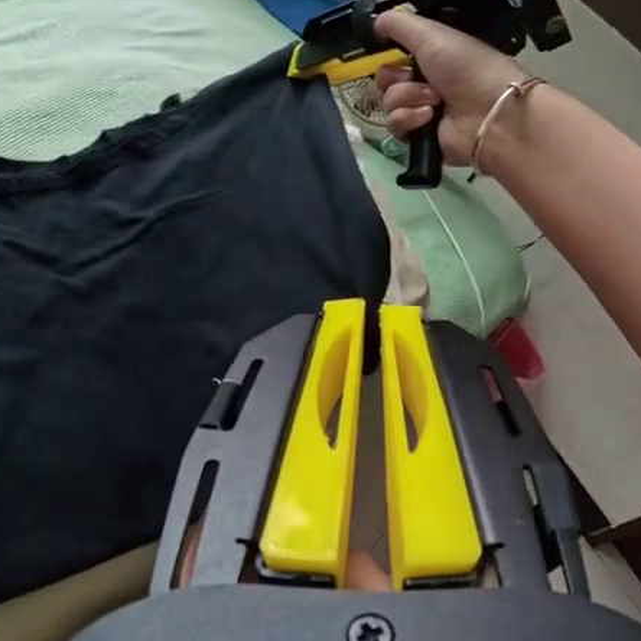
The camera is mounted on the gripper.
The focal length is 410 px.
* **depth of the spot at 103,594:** 26.7 cm
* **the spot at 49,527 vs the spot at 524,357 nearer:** the spot at 49,527
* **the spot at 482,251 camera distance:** 88.1 cm
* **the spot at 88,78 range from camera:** 57.1 cm
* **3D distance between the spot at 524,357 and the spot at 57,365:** 120.5 cm
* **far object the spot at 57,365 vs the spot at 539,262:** the spot at 539,262
